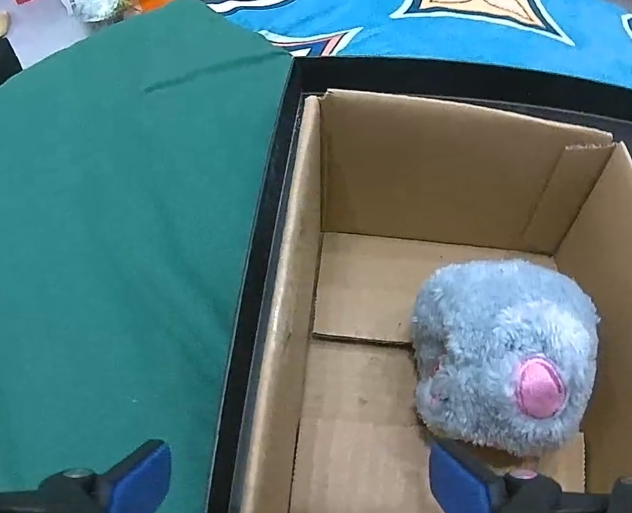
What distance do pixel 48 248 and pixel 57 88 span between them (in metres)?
0.199

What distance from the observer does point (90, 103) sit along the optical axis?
0.404 m

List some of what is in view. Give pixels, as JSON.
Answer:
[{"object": "cardboard box", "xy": [301, 254]}]

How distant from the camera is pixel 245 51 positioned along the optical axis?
1.387 ft

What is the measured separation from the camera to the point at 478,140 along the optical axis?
0.738 feet

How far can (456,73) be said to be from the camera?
0.349 metres

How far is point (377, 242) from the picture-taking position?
0.279 meters

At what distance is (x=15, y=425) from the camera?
24.3 cm

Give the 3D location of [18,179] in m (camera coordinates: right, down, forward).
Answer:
(-0.237, -0.070, 0.360)

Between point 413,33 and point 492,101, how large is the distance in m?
0.121

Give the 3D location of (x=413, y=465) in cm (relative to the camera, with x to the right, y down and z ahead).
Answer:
(4.5, 9.2, 21.2)

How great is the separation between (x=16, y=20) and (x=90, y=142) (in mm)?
1591

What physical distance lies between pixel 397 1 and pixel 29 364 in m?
0.455

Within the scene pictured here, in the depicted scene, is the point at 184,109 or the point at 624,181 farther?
the point at 184,109

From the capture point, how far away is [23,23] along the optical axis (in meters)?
1.424

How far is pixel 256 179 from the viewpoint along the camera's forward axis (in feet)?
1.095

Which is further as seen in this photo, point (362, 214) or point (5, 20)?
point (5, 20)

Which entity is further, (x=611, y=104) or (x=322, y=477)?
(x=611, y=104)
